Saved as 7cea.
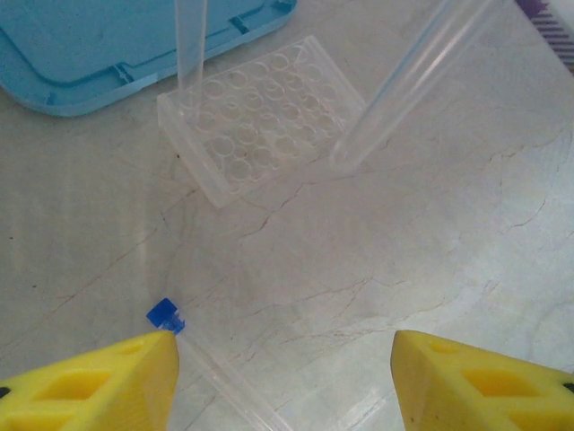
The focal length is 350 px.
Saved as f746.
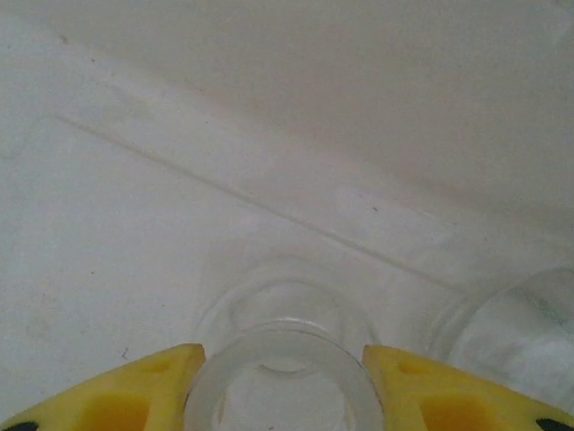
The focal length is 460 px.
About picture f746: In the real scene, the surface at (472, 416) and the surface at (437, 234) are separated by 0.090m, point to point.
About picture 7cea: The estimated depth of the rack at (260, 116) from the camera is 0.273m.
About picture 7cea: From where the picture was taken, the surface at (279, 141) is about 0.272m away.
